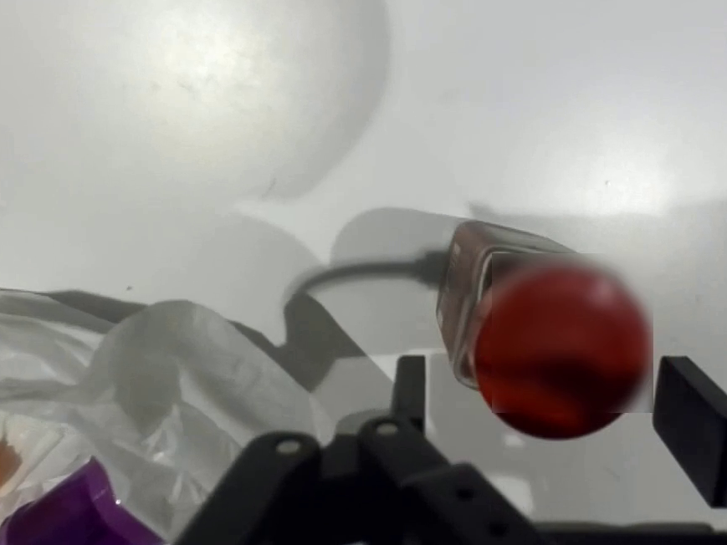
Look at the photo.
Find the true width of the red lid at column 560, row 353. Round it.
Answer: 4 cm.
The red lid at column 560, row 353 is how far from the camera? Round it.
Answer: 15 cm.
